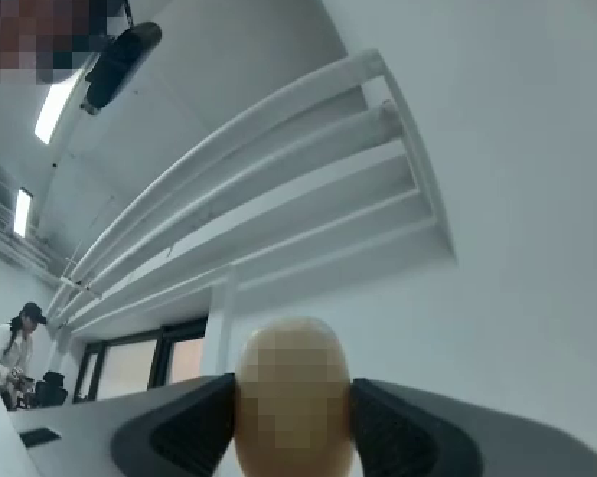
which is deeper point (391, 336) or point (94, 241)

Point (94, 241).

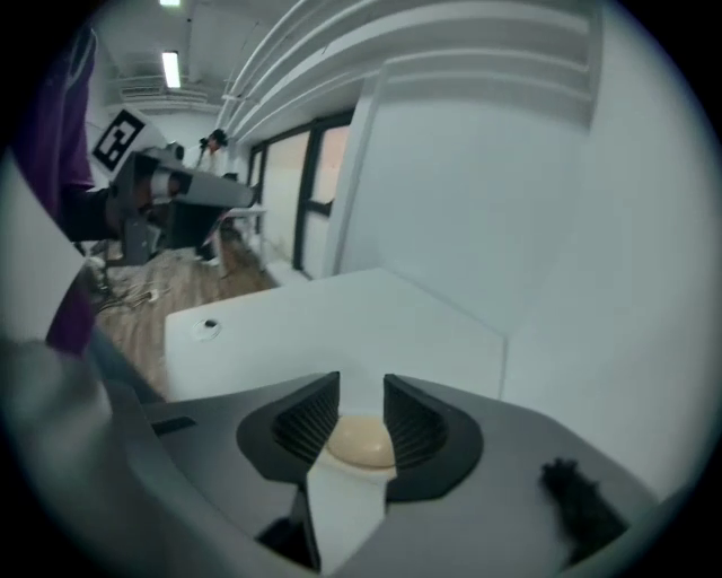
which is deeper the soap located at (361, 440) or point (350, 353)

Point (350, 353).

